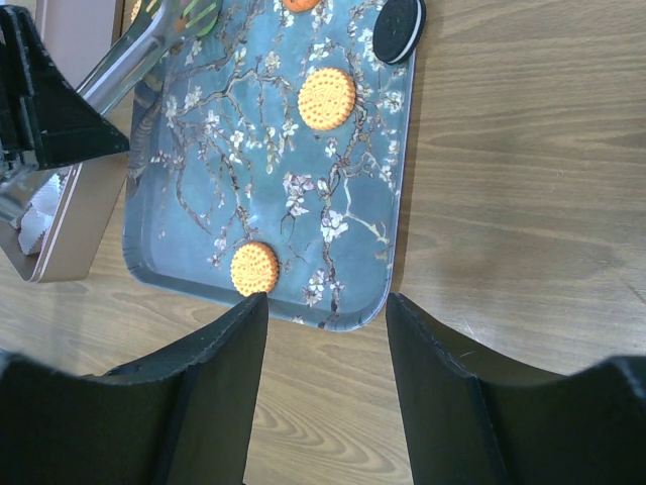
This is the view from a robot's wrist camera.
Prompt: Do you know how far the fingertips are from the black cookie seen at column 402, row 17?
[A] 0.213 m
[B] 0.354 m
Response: A

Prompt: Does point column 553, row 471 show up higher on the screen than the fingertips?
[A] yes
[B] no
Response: B

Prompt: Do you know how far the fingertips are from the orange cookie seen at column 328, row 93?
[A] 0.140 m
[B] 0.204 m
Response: B

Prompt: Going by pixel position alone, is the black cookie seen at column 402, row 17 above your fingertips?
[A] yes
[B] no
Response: A

